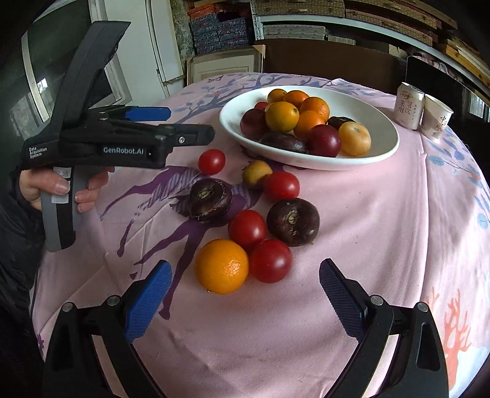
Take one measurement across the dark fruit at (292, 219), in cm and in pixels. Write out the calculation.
Physical span: about 4.0 cm
Endpoints: (272, 206), (316, 235)
Apparent span = sqrt((316 - 272)^2 + (235 - 206)^2) = 53 px
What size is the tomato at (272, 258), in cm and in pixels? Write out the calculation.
Physical span: about 3.0 cm
Endpoints: (257, 279), (284, 243)
Apparent span = sqrt((284 - 257)^2 + (279 - 243)^2) = 45 px
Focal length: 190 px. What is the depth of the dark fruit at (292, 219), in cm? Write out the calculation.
Distance from the camera = focal length * physical span / apparent span = 190 * 4.0 / 53 = 14.3 cm
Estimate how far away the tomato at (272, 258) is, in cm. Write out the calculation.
Distance from the camera = focal length * physical span / apparent span = 190 * 3.0 / 45 = 12.7 cm
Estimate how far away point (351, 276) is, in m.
0.119
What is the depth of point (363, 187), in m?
0.171
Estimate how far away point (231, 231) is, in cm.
13.9
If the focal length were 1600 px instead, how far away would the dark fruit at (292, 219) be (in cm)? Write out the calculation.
Distance from the camera = focal length * physical span / apparent span = 1600 * 4.0 / 53 = 120.8 cm
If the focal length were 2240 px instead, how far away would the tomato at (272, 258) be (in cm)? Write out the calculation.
Distance from the camera = focal length * physical span / apparent span = 2240 * 3.0 / 45 = 149.3 cm
